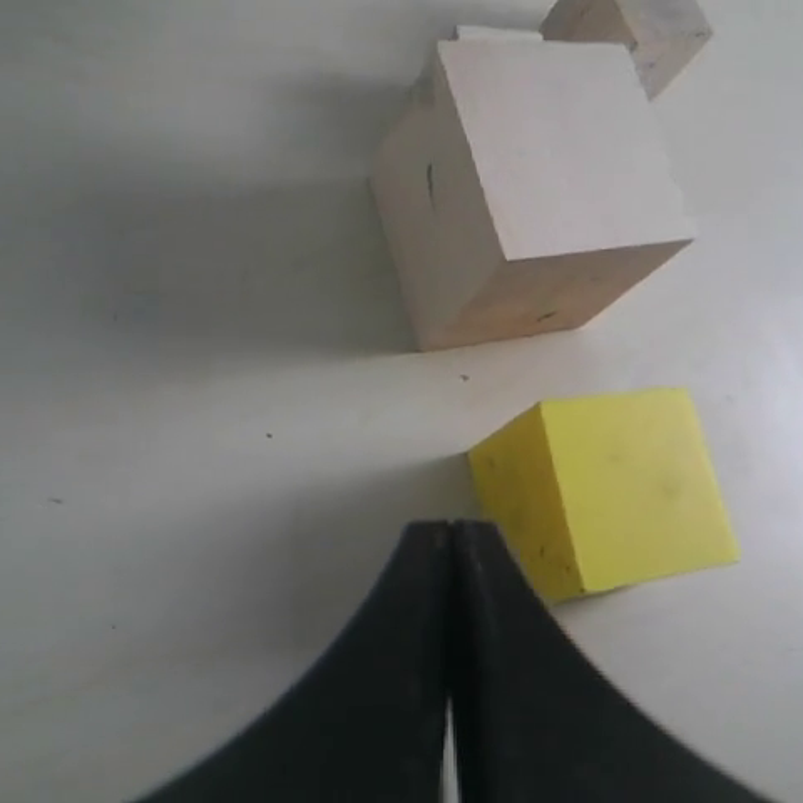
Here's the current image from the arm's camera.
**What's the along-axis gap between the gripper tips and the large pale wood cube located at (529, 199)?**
Around 16.5 cm

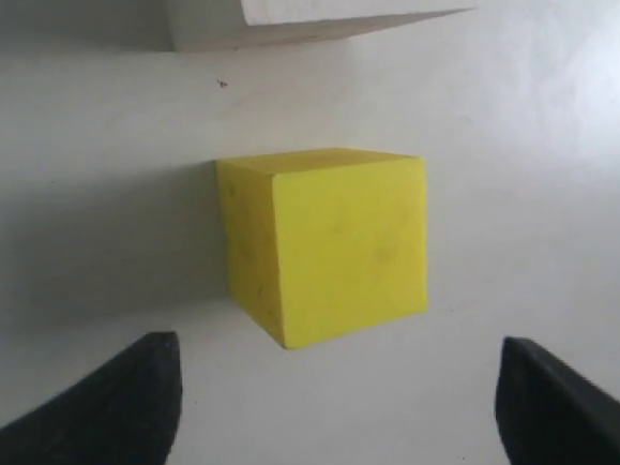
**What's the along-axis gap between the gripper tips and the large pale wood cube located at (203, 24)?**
Around 7.3 cm

